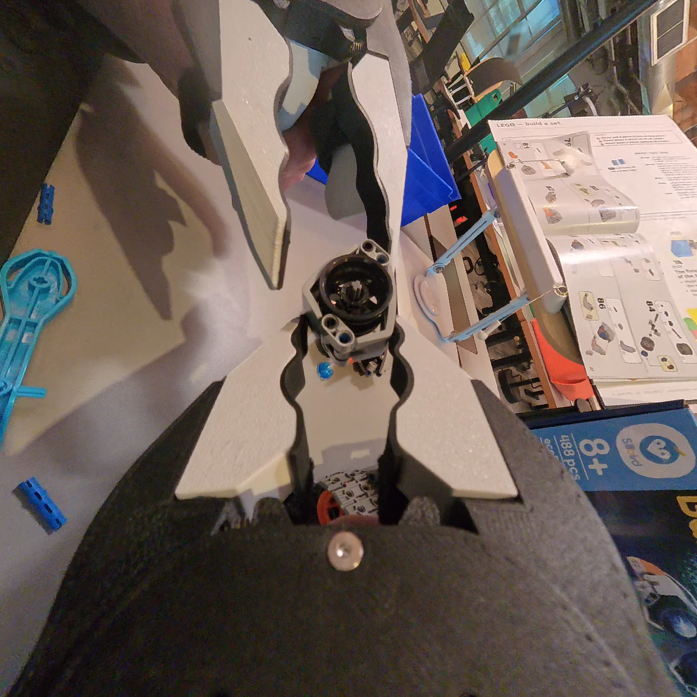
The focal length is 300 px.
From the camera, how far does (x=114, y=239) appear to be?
0.18 m

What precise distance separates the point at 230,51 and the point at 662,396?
0.41 meters

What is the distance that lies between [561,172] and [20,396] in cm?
57.4

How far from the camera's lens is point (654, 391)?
28.2 centimetres

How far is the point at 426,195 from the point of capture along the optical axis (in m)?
0.44

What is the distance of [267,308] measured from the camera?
25.1cm

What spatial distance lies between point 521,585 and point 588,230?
0.44 m

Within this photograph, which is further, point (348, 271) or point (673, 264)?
point (673, 264)

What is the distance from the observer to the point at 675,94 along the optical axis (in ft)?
15.15

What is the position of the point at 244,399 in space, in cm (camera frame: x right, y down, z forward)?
(-3.0, 1.5, 8.5)

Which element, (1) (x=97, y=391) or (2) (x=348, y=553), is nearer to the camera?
(2) (x=348, y=553)

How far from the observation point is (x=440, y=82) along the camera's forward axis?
8.262 feet

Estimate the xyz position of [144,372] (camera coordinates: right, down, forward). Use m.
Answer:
(-0.118, 0.014, 0.171)

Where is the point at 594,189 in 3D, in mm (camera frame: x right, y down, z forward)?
(315, -203, 378)

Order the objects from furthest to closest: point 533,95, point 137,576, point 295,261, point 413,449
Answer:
point 533,95 > point 295,261 > point 413,449 > point 137,576

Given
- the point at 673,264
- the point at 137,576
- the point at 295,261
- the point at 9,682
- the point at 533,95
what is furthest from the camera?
the point at 533,95

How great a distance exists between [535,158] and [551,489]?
0.51m

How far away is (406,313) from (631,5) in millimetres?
1021

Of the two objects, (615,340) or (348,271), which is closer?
(348,271)

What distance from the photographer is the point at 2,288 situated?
5.18 inches

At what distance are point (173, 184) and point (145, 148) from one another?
0.094 ft

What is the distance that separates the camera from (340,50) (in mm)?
133

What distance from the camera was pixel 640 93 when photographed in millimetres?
4627
